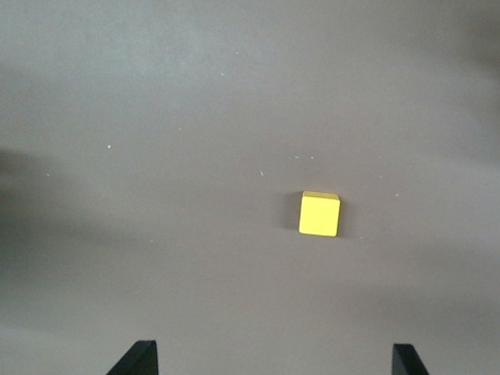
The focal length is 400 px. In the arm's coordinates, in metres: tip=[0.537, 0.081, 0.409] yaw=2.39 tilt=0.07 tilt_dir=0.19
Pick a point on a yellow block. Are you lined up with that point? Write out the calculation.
Yellow block: at (319, 207)
Spot straight below the gripper: (305, 206)
Offset right in the picture ≈ 0.019 m
Offset up in the picture ≈ -0.001 m
Picture right, in the arm's axes = (cos(yaw), sin(yaw)) = (cos(2.39), sin(2.39)) = (-0.731, 0.683)
Picture up, in the arm's axes = (-sin(yaw), cos(yaw)) = (-0.683, -0.731)
Move = offset right × picture right + offset up × picture up = 0.019 × (-0.731, 0.683) + (-0.001) × (-0.683, -0.731) = (-0.013, 0.014) m
New position = tip + move = (0.537, 0.081) + (-0.013, 0.014) = (0.524, 0.095) m
Length of the move = √((-0.013)² + 0.014²) = 0.019 m
Lined up (within 0.02 m)? 0.019 < 0.02, so yes
